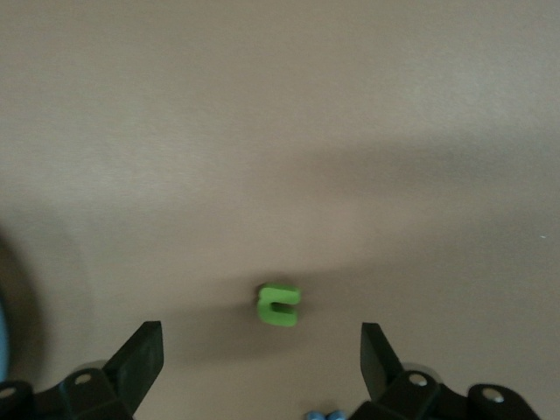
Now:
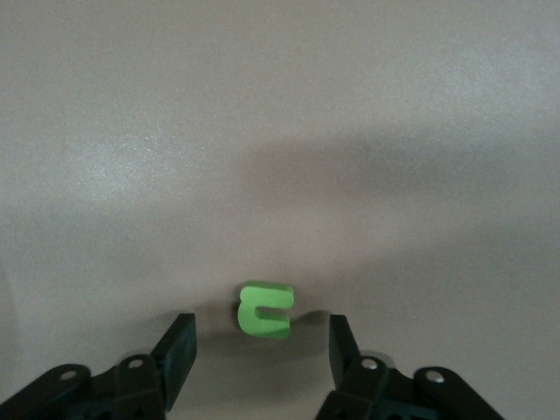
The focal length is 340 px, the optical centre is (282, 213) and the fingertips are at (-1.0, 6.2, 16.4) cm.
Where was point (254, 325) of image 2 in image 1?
[269, 315]
